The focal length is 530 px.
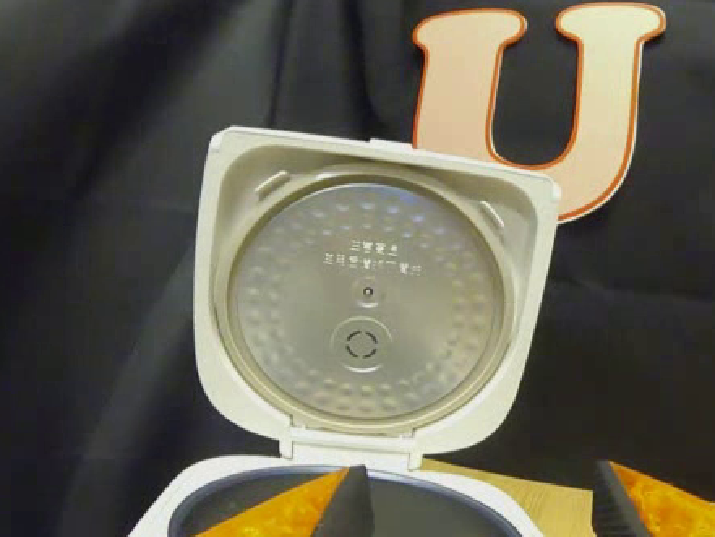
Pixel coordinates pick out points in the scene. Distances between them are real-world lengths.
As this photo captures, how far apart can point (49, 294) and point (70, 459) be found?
0.843 feet

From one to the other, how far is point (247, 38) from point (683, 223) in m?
0.749

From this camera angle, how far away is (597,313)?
0.556m

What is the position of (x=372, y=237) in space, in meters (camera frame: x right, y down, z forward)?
(0.010, -0.024, 0.357)

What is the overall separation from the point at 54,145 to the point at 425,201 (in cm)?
52.5

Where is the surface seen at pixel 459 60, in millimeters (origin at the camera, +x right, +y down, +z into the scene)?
(128, -322, 646)

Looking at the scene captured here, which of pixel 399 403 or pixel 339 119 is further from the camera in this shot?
pixel 339 119

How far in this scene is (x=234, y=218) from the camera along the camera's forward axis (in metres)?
0.354

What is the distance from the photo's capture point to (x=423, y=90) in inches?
26.91

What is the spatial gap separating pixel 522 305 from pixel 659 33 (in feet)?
1.391

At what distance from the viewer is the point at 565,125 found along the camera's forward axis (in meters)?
0.559

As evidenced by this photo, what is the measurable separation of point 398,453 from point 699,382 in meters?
0.375

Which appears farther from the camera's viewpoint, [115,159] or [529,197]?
[115,159]

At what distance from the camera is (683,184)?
0.476 m

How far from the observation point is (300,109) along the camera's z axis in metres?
0.822

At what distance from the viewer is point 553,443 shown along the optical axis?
0.625m

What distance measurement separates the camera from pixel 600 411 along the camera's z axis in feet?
1.893

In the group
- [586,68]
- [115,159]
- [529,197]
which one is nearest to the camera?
[529,197]

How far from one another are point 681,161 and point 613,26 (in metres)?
0.211

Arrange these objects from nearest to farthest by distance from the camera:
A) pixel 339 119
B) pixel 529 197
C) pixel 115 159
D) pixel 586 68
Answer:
1. pixel 529 197
2. pixel 586 68
3. pixel 115 159
4. pixel 339 119

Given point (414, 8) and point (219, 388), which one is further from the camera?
point (414, 8)

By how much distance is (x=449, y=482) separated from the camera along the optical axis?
37.3 centimetres

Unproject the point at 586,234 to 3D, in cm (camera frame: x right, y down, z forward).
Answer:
(26.1, -4.4, 55.2)
